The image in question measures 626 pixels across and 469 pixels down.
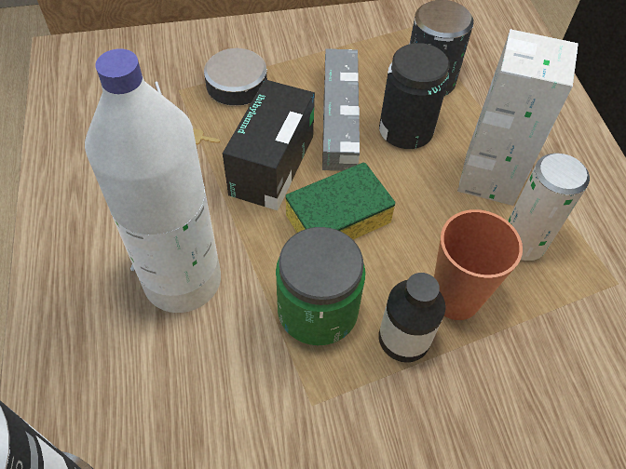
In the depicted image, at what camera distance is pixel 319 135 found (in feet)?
2.703

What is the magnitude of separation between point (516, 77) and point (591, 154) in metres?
0.262

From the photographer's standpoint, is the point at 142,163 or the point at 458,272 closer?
the point at 142,163

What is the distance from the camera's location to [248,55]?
85.5 centimetres

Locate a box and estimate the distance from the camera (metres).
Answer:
(341, 110), 0.799 metres

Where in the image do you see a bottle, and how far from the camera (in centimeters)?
(153, 186), 49.4 centimeters

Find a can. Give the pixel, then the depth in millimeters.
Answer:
(548, 202), 631 millimeters

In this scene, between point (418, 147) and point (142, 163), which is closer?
point (142, 163)

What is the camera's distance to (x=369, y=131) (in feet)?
2.722

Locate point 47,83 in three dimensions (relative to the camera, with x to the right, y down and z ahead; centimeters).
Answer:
(-37.3, -21.2, 86.6)

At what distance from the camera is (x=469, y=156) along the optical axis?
0.722 meters

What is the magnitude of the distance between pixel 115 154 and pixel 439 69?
40.9cm

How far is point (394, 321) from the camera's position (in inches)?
23.44

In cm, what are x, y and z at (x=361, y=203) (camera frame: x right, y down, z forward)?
(5.6, -3.6, 71.4)

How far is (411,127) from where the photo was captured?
77.4 cm

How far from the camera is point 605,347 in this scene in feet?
2.192

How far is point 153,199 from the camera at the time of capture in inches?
19.95

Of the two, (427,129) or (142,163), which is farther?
(427,129)

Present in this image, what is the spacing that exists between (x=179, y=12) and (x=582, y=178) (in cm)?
76.5

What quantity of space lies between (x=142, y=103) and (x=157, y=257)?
16.9 cm
